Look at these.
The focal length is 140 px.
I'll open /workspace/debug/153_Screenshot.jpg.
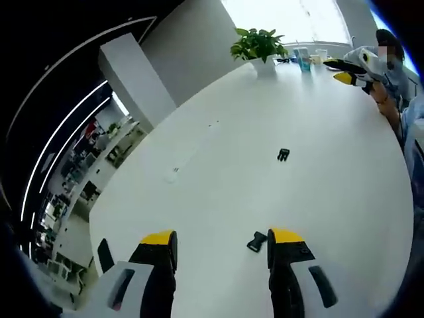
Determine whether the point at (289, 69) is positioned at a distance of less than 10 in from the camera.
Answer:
No
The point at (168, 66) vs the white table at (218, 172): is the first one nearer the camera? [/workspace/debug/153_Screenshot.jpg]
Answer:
No
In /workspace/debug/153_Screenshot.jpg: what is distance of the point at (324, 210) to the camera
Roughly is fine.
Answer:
6 in
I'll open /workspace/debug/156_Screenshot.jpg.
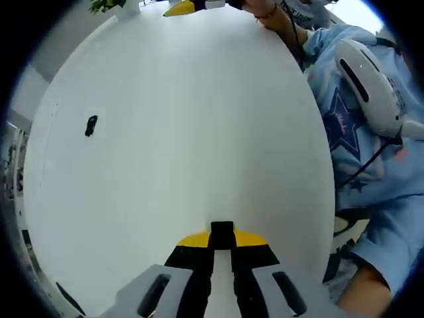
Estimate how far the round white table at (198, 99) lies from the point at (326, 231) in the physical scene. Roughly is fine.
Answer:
9 in
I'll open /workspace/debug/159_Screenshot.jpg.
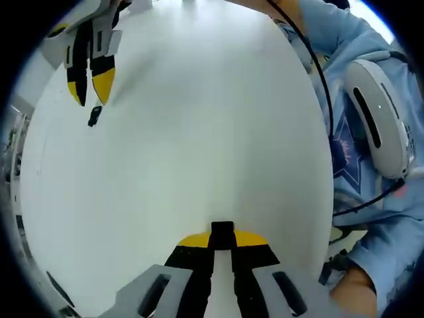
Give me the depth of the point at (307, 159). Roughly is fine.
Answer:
6 in
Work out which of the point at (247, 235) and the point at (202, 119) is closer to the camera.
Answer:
The point at (247, 235)
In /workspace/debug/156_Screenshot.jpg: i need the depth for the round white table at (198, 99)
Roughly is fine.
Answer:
6 in
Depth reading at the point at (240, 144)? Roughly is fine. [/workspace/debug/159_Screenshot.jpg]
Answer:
6 in
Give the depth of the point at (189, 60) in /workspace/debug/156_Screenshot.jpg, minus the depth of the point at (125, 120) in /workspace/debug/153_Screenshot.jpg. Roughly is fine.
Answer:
-127 in
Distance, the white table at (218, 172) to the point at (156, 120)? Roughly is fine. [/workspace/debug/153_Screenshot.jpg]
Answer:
96 in
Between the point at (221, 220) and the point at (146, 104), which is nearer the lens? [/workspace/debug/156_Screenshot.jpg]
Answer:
The point at (221, 220)
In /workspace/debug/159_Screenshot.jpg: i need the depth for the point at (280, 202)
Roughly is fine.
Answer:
5 in
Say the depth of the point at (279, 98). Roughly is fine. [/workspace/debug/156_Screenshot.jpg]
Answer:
6 in
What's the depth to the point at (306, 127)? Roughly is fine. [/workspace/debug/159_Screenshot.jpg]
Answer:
6 in
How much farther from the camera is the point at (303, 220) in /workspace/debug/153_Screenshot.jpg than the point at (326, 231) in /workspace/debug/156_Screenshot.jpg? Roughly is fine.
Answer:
2 in
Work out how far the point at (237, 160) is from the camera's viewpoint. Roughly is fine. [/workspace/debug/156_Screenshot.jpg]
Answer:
5 in
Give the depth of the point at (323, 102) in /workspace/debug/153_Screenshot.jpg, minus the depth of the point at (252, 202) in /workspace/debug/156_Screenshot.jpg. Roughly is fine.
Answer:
8 in
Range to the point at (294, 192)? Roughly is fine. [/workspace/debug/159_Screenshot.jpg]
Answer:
5 in
